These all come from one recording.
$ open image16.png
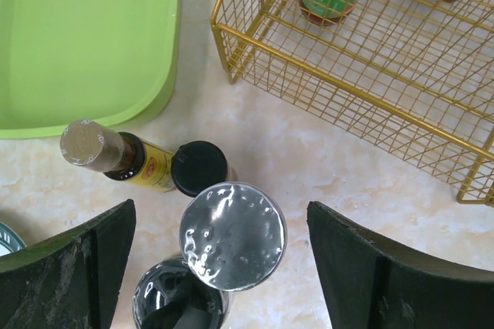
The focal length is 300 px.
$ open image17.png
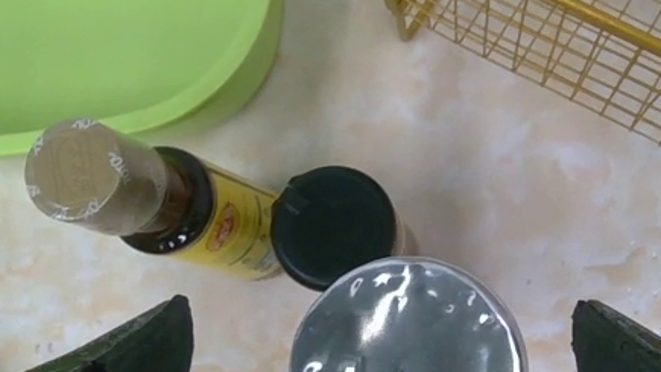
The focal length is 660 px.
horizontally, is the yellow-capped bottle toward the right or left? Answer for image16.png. Left.
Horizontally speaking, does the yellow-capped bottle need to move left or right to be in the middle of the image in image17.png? Right.
